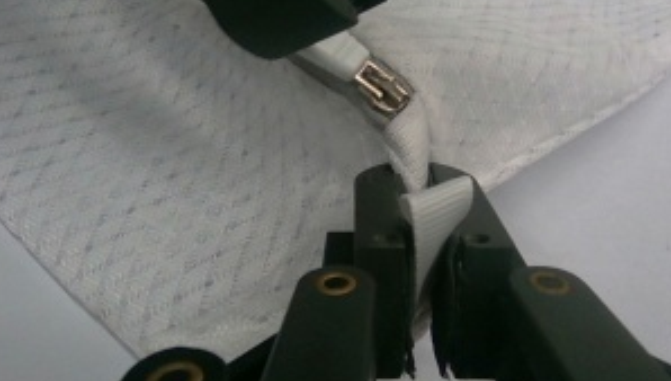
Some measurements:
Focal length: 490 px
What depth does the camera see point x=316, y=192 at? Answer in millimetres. 131mm.
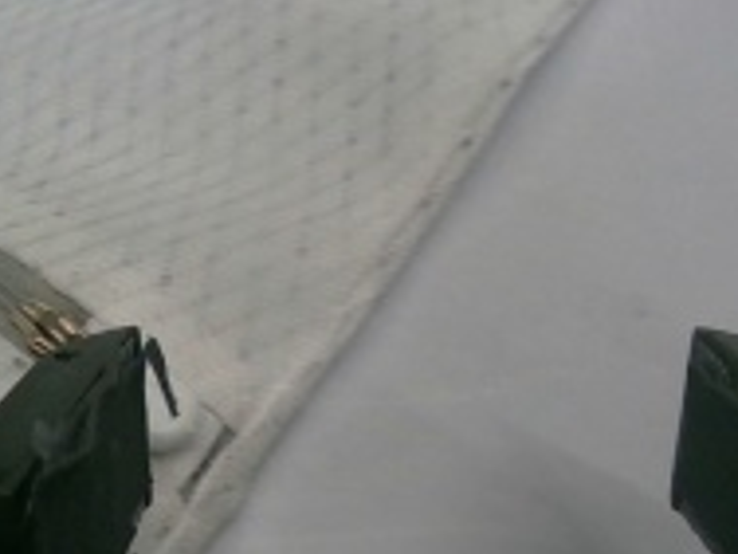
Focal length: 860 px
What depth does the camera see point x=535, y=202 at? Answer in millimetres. 156mm.
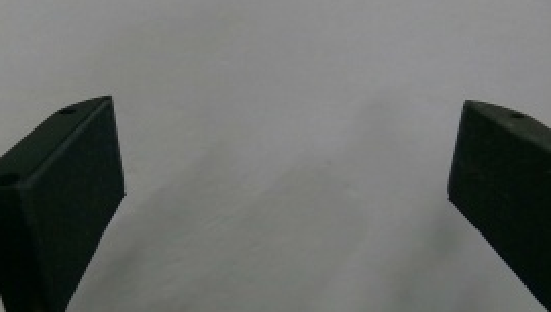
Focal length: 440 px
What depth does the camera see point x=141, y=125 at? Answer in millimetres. 133mm.
